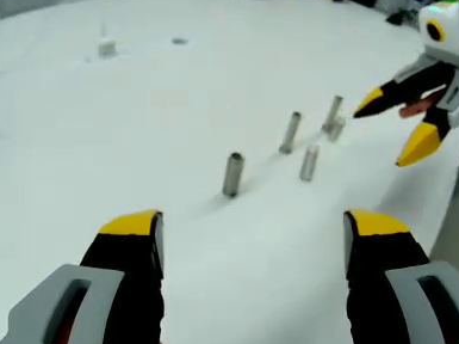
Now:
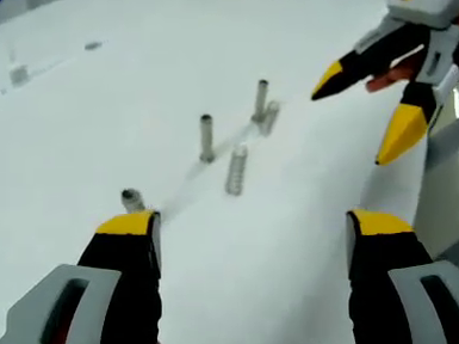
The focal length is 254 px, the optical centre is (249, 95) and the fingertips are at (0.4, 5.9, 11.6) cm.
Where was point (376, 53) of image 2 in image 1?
[411, 84]
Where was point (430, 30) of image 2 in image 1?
[455, 69]
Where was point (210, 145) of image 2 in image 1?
[294, 138]
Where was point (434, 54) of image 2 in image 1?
[454, 88]
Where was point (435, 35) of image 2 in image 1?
out of view
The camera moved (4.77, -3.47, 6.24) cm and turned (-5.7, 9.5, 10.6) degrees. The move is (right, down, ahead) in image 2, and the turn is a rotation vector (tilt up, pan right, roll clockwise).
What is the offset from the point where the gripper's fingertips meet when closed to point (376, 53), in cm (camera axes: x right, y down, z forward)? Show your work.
In image 1: (411, 84)
Lens distortion: too large to triangulate
Estimated depth ≈ 22.6 cm
Right of the camera ≈ 12.5 cm
Down from the camera ≈ -4.2 cm
Offset = (right, down, depth) - fingertips = (12.5, -4.2, 22.6) - (0.4, 5.9, 11.6) = (12.1, -10.1, 11.0) cm
If I closed now, would that point be between the fingertips? no
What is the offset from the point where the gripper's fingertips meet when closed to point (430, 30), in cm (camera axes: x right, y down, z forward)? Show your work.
In image 1: (455, 69)
Lens distortion: too large to triangulate
Estimated depth ≈ 17.8 cm
Right of the camera ≈ 16.2 cm
Down from the camera ≈ -5.8 cm
Offset = (right, down, depth) - fingertips = (16.2, -5.8, 17.8) - (0.4, 5.9, 11.6) = (15.8, -11.7, 6.2) cm
If I closed now, would that point be between the fingertips? no
